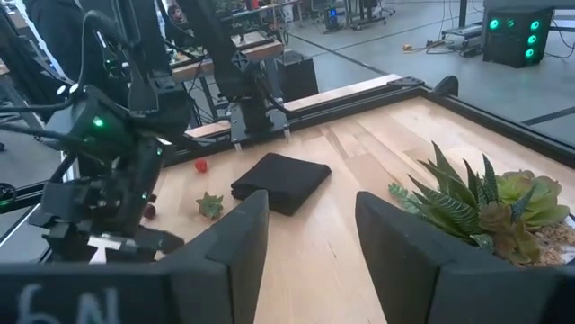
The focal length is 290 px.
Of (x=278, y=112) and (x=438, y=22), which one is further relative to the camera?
(x=438, y=22)

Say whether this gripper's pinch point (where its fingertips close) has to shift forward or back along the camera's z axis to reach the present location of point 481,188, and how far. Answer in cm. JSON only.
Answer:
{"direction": "forward", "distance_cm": 10.6}

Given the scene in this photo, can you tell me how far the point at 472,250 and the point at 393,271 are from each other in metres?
0.021

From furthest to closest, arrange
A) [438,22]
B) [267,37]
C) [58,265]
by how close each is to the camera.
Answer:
[438,22]
[267,37]
[58,265]

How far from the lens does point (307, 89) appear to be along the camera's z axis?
8.233ft

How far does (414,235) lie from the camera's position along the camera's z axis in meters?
0.071

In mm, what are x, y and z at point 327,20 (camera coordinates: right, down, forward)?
(669, -2320, 4772)

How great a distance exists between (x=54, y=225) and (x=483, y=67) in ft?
11.393

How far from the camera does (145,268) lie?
35 millimetres

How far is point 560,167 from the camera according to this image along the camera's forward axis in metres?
0.356

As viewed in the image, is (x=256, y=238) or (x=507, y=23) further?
(x=507, y=23)

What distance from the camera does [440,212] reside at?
22.7cm

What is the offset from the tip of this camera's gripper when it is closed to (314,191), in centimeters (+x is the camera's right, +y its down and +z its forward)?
(3.1, 2.5, 32.1)

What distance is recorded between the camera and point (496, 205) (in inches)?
7.90

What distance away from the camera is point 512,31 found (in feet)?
8.600

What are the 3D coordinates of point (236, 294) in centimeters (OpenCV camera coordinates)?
(-1.2, 3.1, 6.9)

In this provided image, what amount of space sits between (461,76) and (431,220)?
3085mm

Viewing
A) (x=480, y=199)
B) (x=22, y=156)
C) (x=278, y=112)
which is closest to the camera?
(x=480, y=199)

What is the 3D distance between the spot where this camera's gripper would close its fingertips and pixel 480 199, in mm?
166

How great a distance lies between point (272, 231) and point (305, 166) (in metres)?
0.125

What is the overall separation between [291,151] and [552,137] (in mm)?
384

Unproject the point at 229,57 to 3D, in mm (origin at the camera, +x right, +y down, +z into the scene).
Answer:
(-102, -185, 516)

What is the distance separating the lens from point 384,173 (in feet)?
1.402

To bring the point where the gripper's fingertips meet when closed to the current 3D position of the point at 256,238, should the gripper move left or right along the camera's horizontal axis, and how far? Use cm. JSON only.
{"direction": "left", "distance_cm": 1.9}

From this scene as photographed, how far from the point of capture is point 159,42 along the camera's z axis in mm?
367

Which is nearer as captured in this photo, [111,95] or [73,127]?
[73,127]

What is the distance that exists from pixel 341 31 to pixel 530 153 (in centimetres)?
486.1
